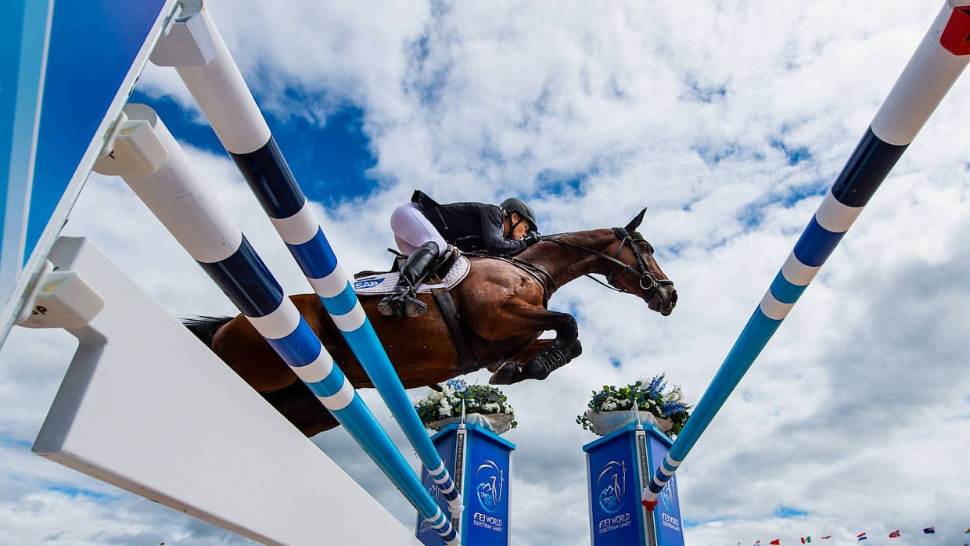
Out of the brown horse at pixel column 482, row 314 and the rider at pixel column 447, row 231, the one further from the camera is the rider.
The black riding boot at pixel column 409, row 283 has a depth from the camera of 3.45 m.
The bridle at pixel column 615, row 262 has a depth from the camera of 4.19 m.
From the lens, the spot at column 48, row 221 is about 1.29 m away.
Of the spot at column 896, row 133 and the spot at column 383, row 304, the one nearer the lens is the spot at column 896, row 133.
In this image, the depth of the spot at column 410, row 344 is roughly 3.47 m.
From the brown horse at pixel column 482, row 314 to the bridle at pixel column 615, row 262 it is 1.00 m.
